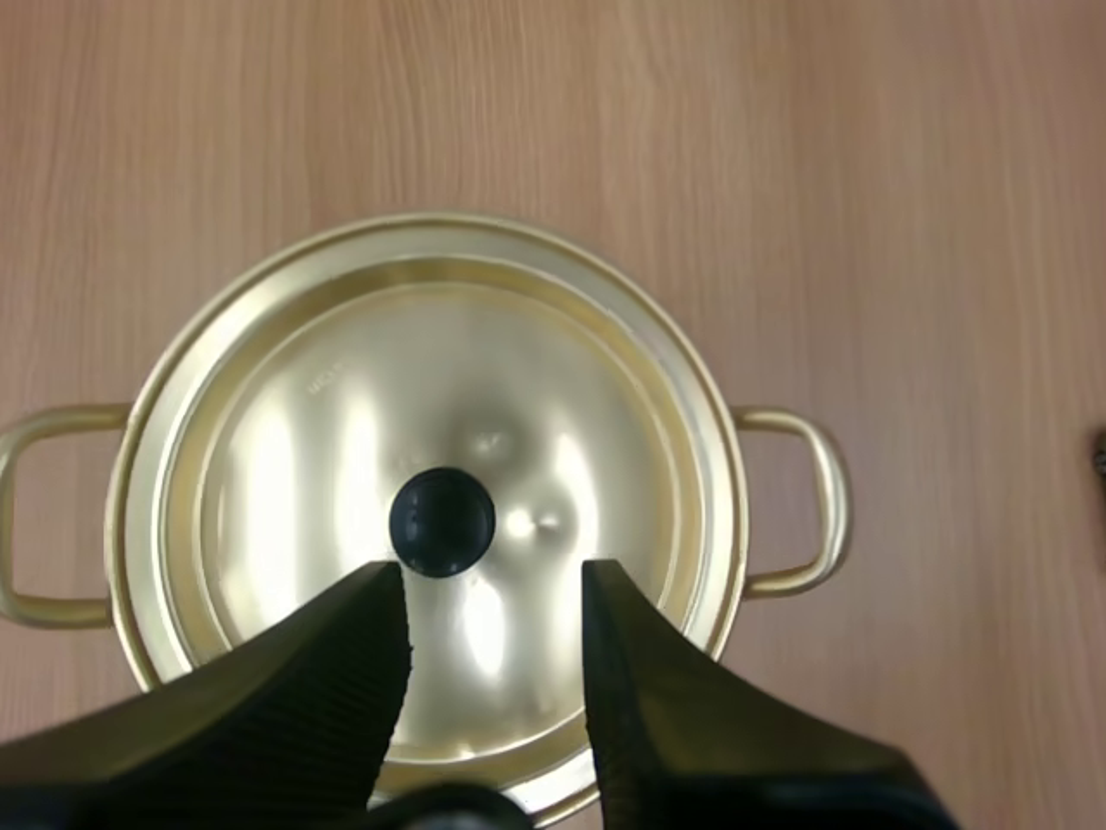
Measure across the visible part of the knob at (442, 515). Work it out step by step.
Physical size ≈ 2.8 cm
Edge pixels: (442, 467), (442, 578)
Size in pixels = 578 - 467 = 111 px
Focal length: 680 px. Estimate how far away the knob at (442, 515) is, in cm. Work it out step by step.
Distance from the camera = focal length * physical size / size in pixels = 680 * 2.8 / 111 = 17.2 cm
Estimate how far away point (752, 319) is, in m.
0.281
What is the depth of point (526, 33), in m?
0.282
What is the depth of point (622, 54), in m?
0.287
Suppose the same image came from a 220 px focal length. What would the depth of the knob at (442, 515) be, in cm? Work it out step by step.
Distance from the camera = focal length * physical size / size in pixels = 220 * 2.8 / 111 = 5.5 cm
